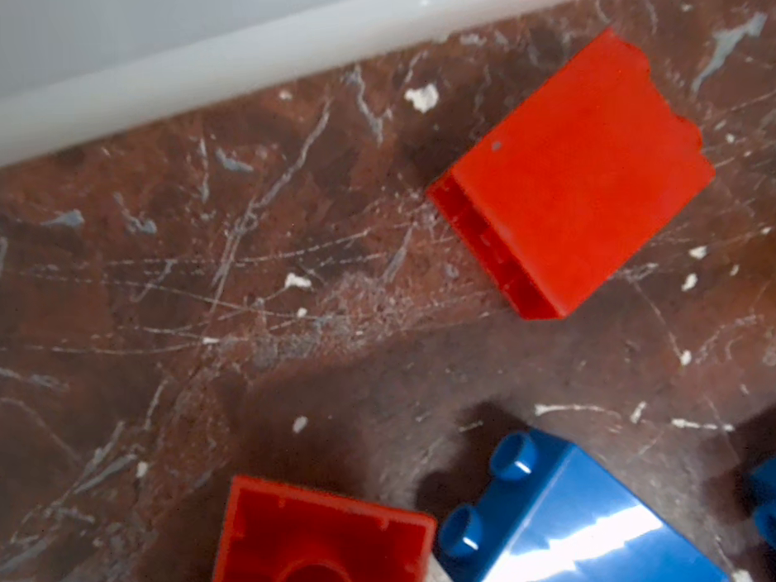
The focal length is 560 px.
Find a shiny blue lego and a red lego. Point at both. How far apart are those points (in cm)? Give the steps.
Shiny blue lego: pixel (573, 566), depth ≈ 9.7 cm
Red lego: pixel (590, 167), depth ≈ 9.8 cm
Offset in the image plane ≈ 6.5 cm
Depth offset = 9.8 − 9.7 = 0.1 cm
Distance = √(offset in the image plane² + depth offset²) = √(6.5² + 0.1²) = 6.5 cm
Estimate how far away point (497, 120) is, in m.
0.112
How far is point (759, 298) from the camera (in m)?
0.117
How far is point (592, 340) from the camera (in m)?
0.114
